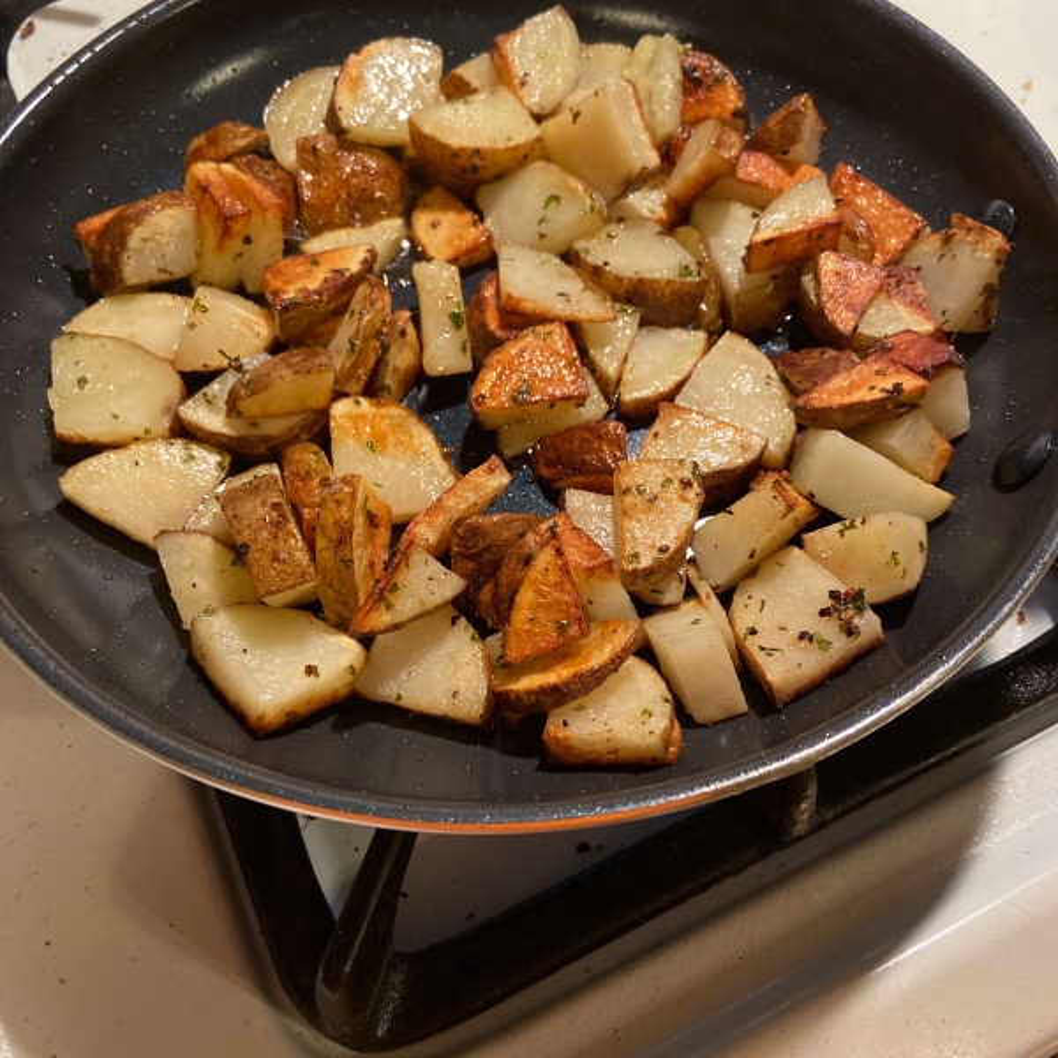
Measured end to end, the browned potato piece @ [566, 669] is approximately 0.04 m.
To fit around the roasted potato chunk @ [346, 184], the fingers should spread 0.03 m.
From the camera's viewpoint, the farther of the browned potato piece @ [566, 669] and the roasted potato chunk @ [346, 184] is the roasted potato chunk.
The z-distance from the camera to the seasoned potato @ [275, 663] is 0.38 m.
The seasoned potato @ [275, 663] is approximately 0.04 m in width.
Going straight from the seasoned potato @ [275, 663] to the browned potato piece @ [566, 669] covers 0.07 m.
